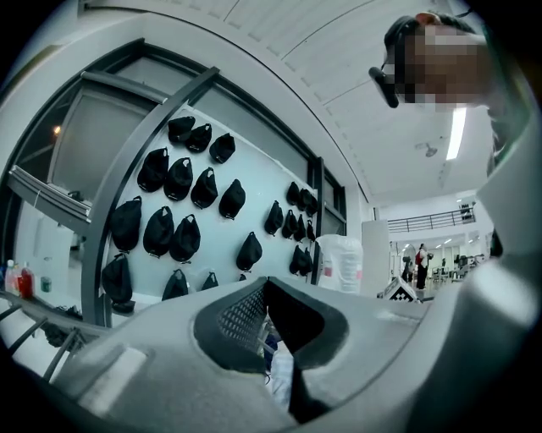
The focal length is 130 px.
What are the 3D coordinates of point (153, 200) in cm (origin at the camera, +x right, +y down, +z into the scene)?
(-61.0, -7.2, 55.1)

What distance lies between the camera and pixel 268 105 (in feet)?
3.74

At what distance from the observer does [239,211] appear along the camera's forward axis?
0.89m

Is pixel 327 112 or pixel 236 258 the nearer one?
pixel 236 258

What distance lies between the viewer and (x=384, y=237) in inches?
59.25

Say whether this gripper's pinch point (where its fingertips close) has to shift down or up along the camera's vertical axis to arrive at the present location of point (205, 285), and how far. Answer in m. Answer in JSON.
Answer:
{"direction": "down", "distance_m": 0.360}

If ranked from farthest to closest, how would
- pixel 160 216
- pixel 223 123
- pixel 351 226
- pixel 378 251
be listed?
pixel 351 226, pixel 378 251, pixel 223 123, pixel 160 216

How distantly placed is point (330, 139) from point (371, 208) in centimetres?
287.7

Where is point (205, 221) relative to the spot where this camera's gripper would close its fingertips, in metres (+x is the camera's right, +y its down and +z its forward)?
(-0.384, -0.006, 0.618)

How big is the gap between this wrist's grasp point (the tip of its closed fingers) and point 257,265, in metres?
0.88

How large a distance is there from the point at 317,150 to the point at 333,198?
1012 mm

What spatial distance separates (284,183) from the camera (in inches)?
49.05

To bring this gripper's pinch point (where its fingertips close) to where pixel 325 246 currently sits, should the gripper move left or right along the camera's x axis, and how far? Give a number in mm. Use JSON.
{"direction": "right", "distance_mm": 381}

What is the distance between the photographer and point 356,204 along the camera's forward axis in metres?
1.99

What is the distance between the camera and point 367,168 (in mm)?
2046

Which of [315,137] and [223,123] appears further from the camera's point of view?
[315,137]

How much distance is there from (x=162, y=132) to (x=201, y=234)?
686 mm

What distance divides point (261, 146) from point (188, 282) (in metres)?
1.31

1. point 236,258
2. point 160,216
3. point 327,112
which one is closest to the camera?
point 160,216

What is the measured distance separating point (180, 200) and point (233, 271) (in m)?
0.55

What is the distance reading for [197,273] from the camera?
0.65 m

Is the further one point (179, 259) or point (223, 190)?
point (223, 190)

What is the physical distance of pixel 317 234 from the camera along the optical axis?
1.37 metres

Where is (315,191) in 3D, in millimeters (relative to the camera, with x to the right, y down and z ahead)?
(610, -280, 1559)

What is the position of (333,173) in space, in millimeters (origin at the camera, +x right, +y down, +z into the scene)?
(1128, -683, 2005)

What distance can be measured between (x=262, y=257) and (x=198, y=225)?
1.704 ft

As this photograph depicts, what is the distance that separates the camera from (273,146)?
1346 mm
